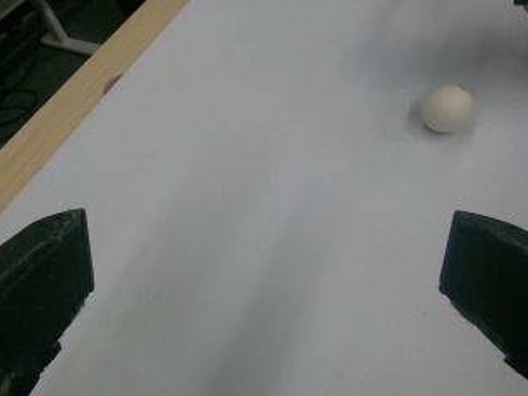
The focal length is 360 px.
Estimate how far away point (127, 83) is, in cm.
42.5
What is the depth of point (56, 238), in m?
0.071
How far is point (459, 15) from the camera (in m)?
0.401
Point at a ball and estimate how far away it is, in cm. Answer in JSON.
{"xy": [447, 108], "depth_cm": 29.6}
